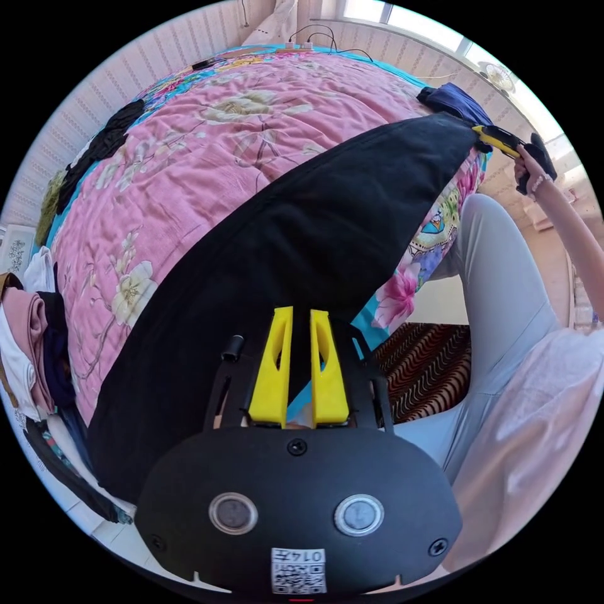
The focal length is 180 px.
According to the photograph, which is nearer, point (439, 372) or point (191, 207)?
point (191, 207)

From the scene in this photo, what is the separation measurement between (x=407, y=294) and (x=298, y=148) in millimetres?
286

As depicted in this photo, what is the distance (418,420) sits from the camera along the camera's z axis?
0.847 ft

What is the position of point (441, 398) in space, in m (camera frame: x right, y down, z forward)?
(0.293, 0.193, 0.280)

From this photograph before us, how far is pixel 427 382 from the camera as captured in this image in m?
0.343

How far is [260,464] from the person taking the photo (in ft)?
0.132

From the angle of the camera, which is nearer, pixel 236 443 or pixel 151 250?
pixel 236 443

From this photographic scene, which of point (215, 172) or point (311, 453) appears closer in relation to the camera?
point (311, 453)

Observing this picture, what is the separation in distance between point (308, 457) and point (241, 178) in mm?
296

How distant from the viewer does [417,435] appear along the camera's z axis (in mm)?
221

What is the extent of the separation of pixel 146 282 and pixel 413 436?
0.486 m

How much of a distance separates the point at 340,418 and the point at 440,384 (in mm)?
403

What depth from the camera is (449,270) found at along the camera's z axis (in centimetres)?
42.0

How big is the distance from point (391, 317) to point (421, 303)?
2.390 ft

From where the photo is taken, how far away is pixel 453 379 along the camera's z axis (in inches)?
11.17

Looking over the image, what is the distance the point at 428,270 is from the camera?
27.6cm

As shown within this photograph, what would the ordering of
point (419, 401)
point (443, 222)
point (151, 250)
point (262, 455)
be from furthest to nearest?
point (419, 401), point (443, 222), point (151, 250), point (262, 455)

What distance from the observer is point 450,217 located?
0.258m

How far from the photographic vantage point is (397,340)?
2.002 ft

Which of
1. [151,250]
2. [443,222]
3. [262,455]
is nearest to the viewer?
[262,455]

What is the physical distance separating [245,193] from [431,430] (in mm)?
475

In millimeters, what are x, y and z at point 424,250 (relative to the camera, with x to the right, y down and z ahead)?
(196, -94, 241)

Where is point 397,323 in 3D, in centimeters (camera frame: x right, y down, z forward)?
(15.2, 2.6, 26.4)
